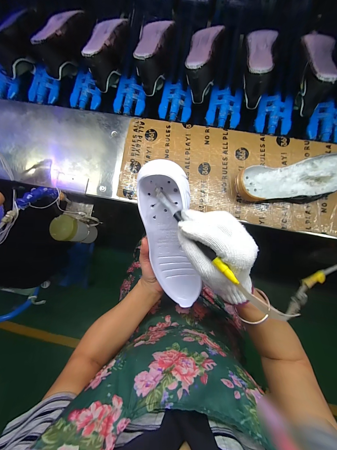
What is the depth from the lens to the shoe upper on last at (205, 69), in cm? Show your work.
Opposite edges: (212, 26), (194, 103)
Physical size parallel to the image plane ~ 21.3 cm
Size in the image = sqrt((212 - 194)**2 + (103 - 26)**2) = 79 px
Focal length ~ 180 px
Distance from the camera = focal length * physical size / size in the image = 180 * 21.3 / 79 = 48.5 cm
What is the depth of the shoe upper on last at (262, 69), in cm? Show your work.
Opposite edges: (262, 29), (252, 110)
Physical size parallel to the image plane ~ 21.3 cm
Size in the image = sqrt((262 - 252)**2 + (110 - 29)**2) = 82 px
Distance from the camera = focal length * physical size / size in the image = 180 * 21.3 / 82 = 46.8 cm
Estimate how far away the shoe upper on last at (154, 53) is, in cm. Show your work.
Opposite edges: (159, 20), (147, 96)
Physical size parallel to the image plane ~ 21.0 cm
Size in the image = sqrt((159 - 147)**2 + (96 - 20)**2) = 77 px
Distance from the camera = focal length * physical size / size in the image = 180 * 21.0 / 77 = 49.1 cm
